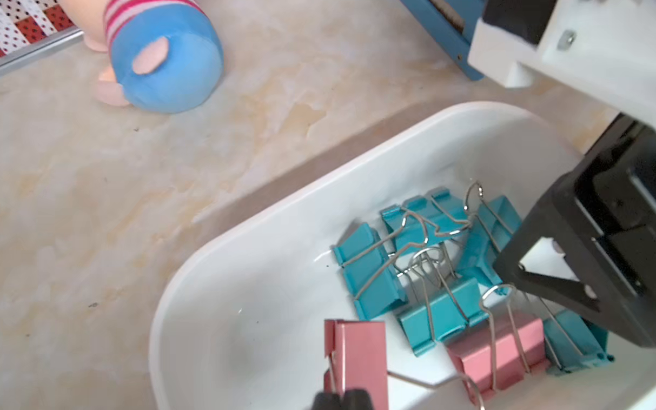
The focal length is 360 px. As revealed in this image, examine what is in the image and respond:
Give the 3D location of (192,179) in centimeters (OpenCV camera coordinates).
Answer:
(-10.6, -1.8, 29.0)

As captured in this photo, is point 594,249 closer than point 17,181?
Yes

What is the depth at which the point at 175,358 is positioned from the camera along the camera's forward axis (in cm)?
18.7

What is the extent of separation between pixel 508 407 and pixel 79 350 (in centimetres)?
27.1

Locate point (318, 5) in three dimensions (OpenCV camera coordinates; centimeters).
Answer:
(-0.9, -18.3, 35.8)

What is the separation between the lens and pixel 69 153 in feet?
1.027

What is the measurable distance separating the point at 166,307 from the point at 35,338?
5.54 inches

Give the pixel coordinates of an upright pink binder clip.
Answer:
(362,358)

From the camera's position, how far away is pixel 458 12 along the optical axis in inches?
11.03

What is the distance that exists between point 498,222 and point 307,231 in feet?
0.401

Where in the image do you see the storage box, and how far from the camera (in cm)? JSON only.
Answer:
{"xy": [164, 337], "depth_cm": 18.2}

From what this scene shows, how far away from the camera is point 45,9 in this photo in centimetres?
39.9

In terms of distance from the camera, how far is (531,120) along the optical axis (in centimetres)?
21.4

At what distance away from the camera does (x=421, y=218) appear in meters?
0.239

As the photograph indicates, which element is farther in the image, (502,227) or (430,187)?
(430,187)

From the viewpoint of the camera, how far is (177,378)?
0.182m

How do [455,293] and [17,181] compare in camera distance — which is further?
[17,181]

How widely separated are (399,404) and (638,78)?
0.187 m

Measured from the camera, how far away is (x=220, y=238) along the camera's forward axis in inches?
7.70
